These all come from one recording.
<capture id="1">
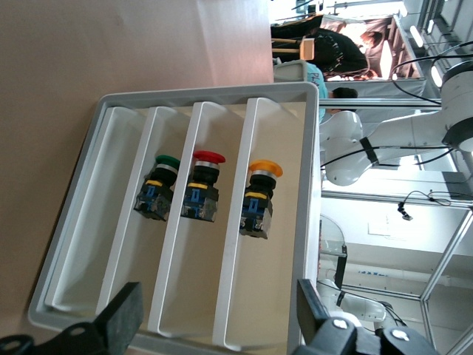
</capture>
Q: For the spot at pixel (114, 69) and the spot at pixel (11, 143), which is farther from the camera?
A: Comparing the spot at pixel (11, 143) and the spot at pixel (114, 69), the more distant object is the spot at pixel (114, 69).
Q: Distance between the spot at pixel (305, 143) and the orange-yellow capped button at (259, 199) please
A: The segment joining the spot at pixel (305, 143) and the orange-yellow capped button at (259, 199) has a length of 7.2 centimeters.
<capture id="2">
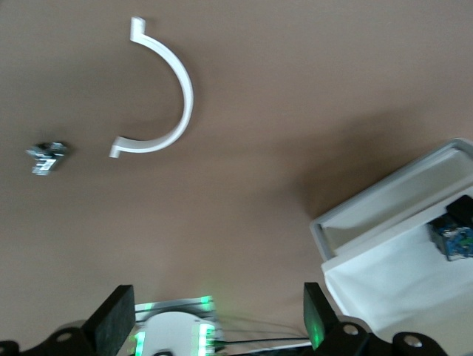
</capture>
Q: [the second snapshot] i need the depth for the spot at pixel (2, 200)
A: Measured from the camera, the spot at pixel (2, 200) is 47.8 centimeters away.
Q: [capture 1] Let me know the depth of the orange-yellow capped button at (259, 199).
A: The photo places the orange-yellow capped button at (259, 199) at a depth of 29.3 centimeters.
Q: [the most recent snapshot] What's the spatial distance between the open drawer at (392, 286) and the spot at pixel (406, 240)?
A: As the crow flies, the open drawer at (392, 286) to the spot at pixel (406, 240) is 6.5 centimeters.
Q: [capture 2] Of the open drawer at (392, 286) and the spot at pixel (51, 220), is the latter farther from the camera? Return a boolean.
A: True
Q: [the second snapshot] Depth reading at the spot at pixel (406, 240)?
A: Along the camera's viewing axis, the spot at pixel (406, 240) is 39.1 centimeters out.
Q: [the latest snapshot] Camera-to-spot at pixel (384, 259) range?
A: Relative to the camera, the spot at pixel (384, 259) sits at a depth of 39.3 centimeters.
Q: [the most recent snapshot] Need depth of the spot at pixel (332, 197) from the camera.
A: In camera coordinates, the spot at pixel (332, 197) has a depth of 51.4 centimeters.
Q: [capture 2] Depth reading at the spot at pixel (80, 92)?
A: The z-distance from the camera to the spot at pixel (80, 92) is 39.1 centimeters.
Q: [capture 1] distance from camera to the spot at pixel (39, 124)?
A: The z-distance from the camera to the spot at pixel (39, 124) is 30.7 centimeters.
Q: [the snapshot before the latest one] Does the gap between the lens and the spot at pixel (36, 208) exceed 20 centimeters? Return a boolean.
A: True
